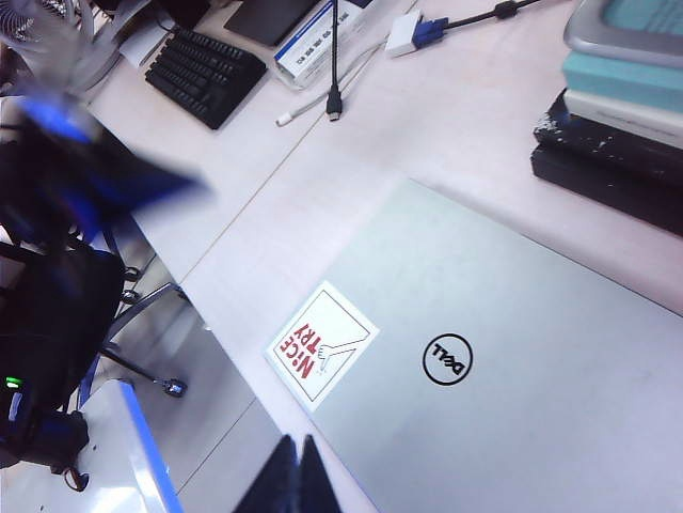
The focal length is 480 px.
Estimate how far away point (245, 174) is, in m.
0.682
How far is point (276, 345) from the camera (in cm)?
48.6
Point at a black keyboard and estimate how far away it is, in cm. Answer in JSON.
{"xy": [204, 74], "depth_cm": 83.4}
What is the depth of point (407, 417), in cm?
37.4
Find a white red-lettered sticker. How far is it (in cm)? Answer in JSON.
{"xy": [319, 344], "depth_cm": 45.4}
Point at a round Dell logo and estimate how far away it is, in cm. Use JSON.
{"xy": [446, 359], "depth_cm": 37.8}
